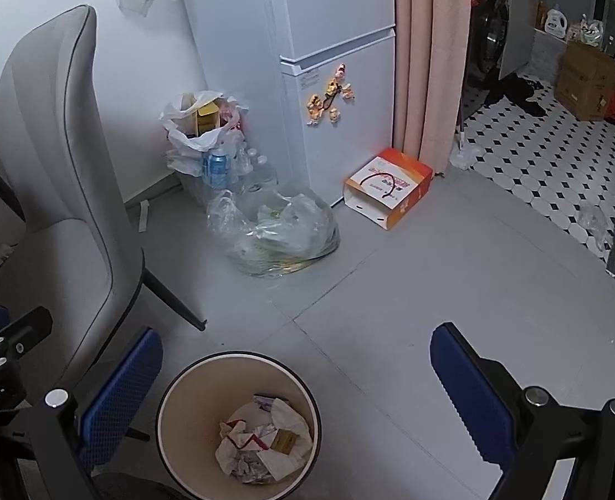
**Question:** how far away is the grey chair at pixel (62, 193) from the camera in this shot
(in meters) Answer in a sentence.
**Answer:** The grey chair at pixel (62, 193) sits 0.642 m from the camera.

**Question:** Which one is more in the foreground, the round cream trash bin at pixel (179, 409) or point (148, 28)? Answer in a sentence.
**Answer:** Comparing the round cream trash bin at pixel (179, 409) and point (148, 28), the smaller distance from the camera belongs to the round cream trash bin at pixel (179, 409).

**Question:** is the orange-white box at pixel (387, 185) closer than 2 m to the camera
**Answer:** yes

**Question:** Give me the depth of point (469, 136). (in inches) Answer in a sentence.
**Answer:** From where the picture was taken, point (469, 136) is about 56.9 in away.

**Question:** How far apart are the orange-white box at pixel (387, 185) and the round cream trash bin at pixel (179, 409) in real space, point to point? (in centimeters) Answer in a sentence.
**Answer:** The Euclidean distance from the orange-white box at pixel (387, 185) to the round cream trash bin at pixel (179, 409) measures 93.0 cm.

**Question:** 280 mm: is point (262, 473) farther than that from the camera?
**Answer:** yes

